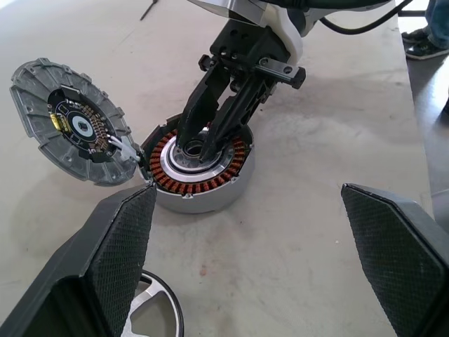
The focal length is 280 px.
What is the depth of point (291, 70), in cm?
18.5
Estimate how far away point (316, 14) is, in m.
0.219
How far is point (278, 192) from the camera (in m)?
0.221
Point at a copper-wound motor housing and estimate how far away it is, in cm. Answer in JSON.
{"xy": [192, 186], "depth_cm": 20.2}
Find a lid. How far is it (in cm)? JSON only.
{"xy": [71, 116], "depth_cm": 18.0}
